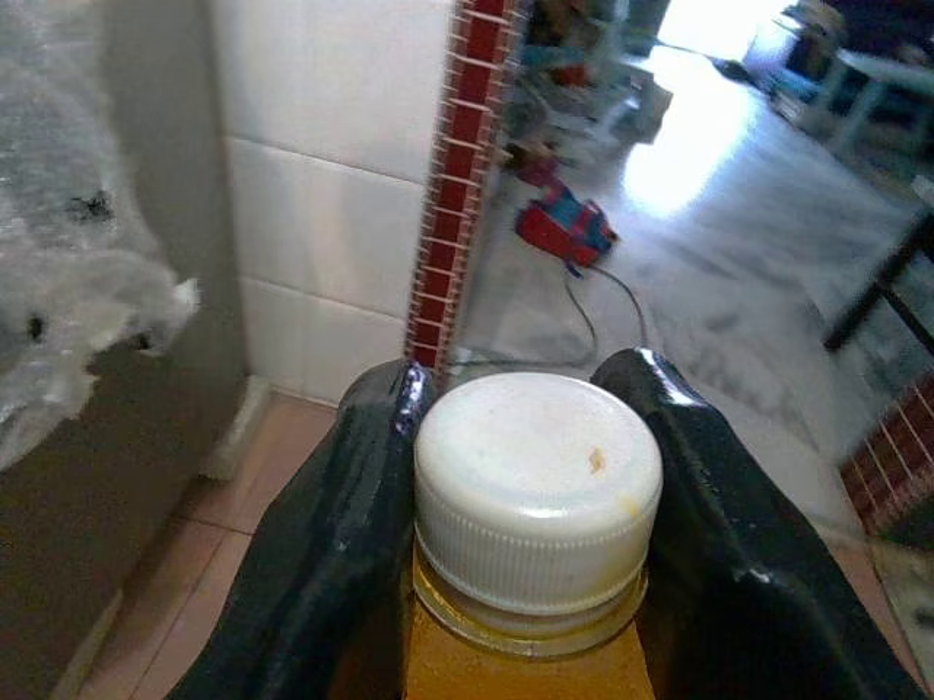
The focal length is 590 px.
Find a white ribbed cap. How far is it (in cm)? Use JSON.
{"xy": [540, 467], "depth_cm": 6.5}
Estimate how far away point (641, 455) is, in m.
0.067
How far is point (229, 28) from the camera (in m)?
0.732
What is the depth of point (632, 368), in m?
0.086
